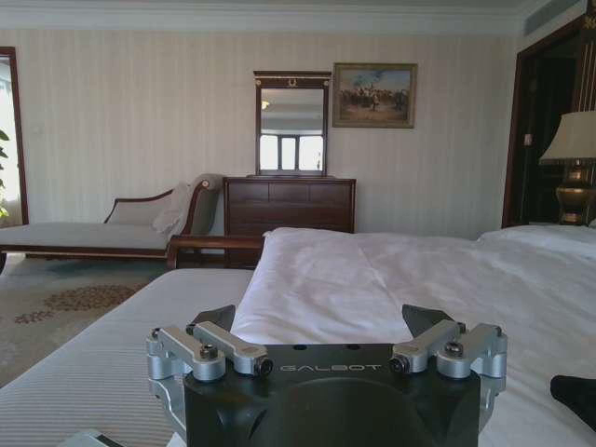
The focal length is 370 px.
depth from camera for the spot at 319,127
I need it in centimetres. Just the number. 358
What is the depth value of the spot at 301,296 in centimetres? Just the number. 77
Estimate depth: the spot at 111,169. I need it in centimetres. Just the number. 369
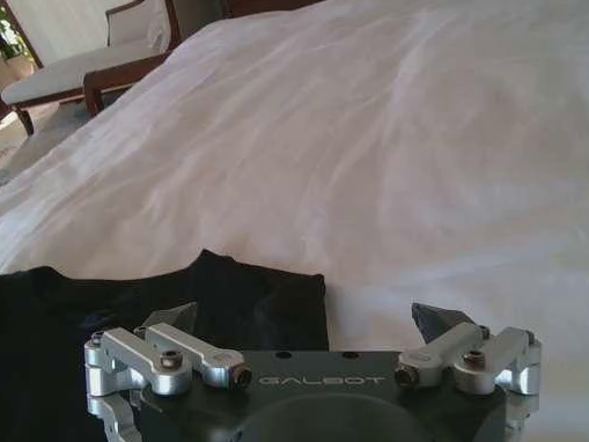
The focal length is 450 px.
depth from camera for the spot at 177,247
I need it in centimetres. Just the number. 44
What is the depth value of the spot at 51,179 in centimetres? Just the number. 70
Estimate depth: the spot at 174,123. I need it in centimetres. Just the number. 71
